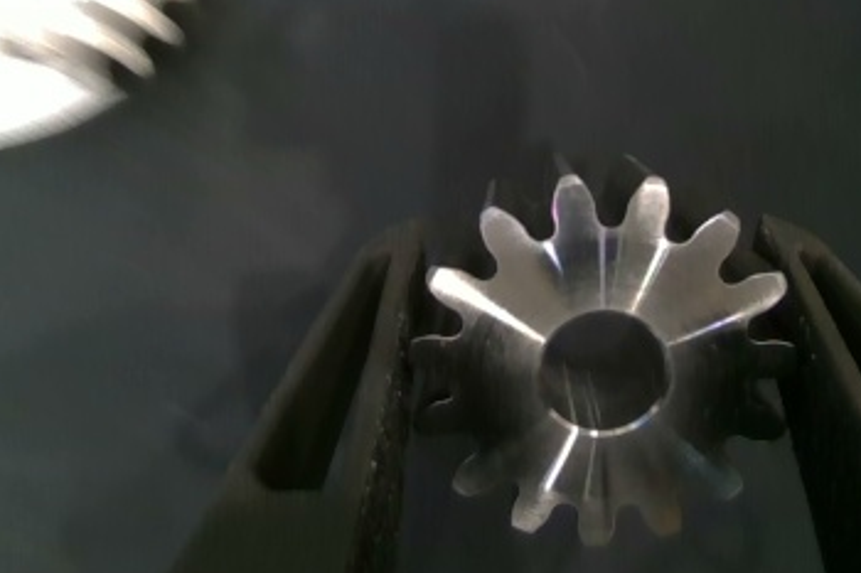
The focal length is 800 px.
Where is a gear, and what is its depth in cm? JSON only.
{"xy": [596, 365], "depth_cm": 10.1}
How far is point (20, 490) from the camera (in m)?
0.19
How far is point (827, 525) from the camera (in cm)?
9.2
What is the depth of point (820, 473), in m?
0.09
